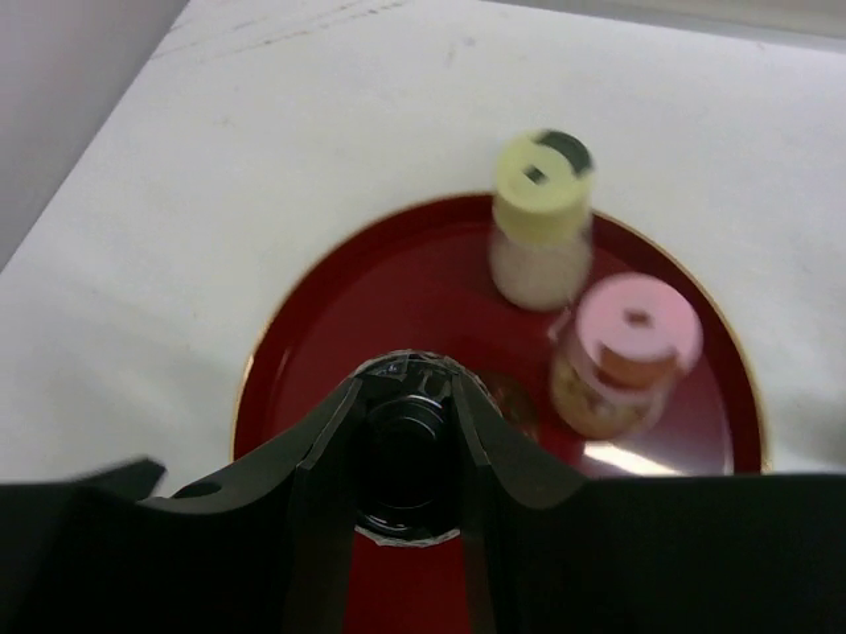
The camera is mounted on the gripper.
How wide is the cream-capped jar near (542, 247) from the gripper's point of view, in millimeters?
About 48 mm across.
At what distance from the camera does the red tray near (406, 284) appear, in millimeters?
Close to 359 mm.
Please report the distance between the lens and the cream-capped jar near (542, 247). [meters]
Looks like 0.264 m.
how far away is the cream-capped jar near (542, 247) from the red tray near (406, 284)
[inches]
Looks like 4.7 in.
